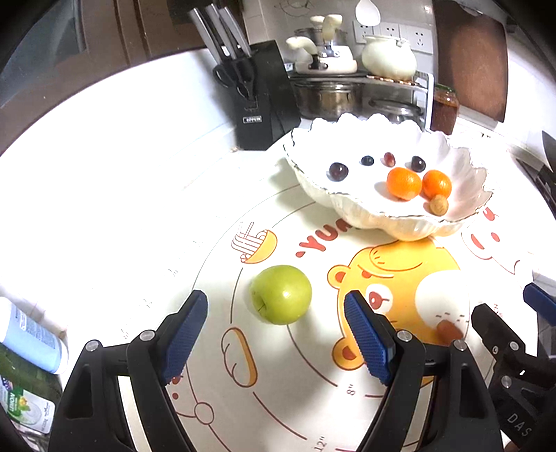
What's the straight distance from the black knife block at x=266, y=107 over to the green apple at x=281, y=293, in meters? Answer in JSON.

{"result_m": 0.352}

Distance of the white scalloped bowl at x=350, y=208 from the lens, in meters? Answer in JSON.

{"result_m": 0.173}

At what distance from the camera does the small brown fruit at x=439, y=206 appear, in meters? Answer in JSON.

{"result_m": 0.202}

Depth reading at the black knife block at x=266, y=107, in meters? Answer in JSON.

{"result_m": 0.354}

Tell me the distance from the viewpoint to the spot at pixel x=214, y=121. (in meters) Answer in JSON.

{"result_m": 0.397}

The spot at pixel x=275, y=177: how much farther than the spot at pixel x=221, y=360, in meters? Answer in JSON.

{"result_m": 0.179}

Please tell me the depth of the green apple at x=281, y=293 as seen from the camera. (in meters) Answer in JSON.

{"result_m": 0.149}

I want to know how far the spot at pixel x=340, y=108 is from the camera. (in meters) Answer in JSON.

{"result_m": 0.474}

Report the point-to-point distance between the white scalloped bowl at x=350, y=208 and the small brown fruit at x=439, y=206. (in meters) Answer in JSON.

{"result_m": 0.139}

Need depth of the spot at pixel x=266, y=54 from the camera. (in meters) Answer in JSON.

{"result_m": 0.288}

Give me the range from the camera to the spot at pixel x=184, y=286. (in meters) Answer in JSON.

{"result_m": 0.216}

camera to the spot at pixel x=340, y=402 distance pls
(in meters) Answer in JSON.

{"result_m": 0.119}

